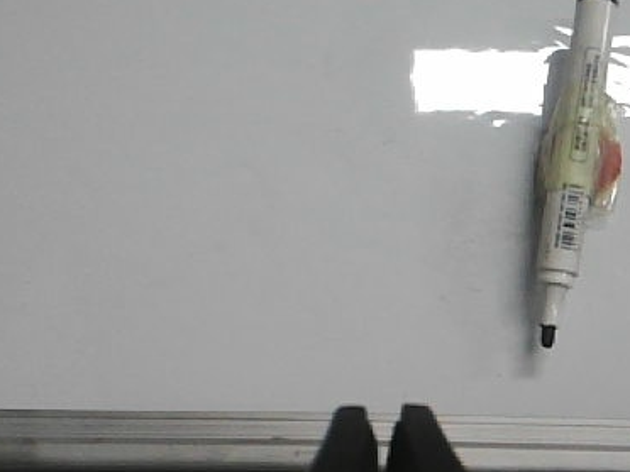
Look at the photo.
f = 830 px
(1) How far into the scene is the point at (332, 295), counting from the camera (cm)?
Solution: about 30.3cm
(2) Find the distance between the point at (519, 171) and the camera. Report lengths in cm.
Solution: about 31.5cm
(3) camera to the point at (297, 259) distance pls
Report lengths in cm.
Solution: about 30.7cm
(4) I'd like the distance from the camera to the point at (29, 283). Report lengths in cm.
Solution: about 30.8cm
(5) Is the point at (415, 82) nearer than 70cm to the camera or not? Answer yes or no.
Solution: yes
